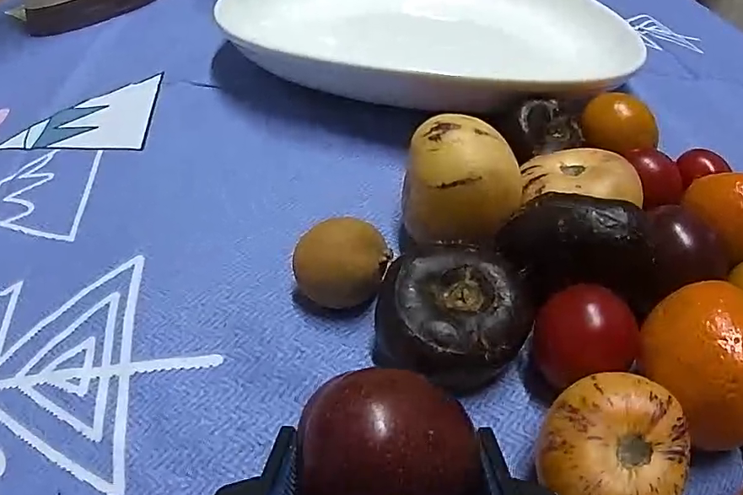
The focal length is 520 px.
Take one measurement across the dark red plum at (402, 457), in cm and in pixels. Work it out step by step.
Real size ≈ 3.7 cm
Opposite edges: (297, 457), (479, 457)
Apparent size = 479 - 297 = 182 px
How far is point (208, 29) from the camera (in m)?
0.319
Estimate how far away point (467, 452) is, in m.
0.101
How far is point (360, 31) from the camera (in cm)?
29.9
